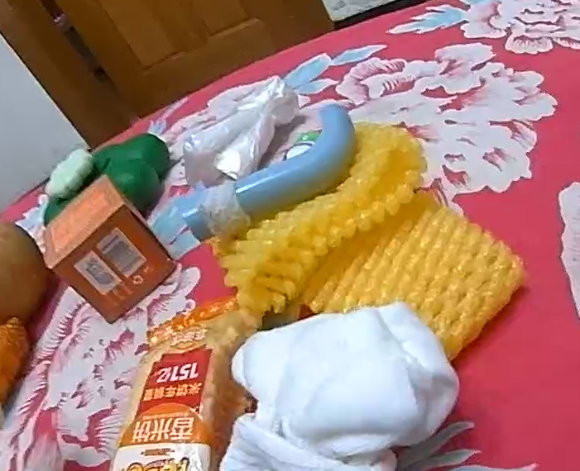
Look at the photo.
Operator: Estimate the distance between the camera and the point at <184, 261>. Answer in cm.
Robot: approx. 24.0 centimeters
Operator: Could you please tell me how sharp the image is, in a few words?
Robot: Slightly soft and blurry
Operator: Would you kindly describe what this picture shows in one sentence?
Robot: Various items, including an orange box, a snack packet, a light blue curved tube, yellow foam netting and a white cloth-like bundle, lie on a red floral fabric with a wooden door behind.
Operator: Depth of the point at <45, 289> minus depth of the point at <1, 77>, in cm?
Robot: approx. -131.9 centimeters
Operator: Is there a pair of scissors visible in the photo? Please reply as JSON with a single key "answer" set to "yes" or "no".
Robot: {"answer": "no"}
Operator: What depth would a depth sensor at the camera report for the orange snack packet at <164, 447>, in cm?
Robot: approx. 13.8 centimeters
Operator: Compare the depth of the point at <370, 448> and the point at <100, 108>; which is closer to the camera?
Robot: the point at <370, 448>
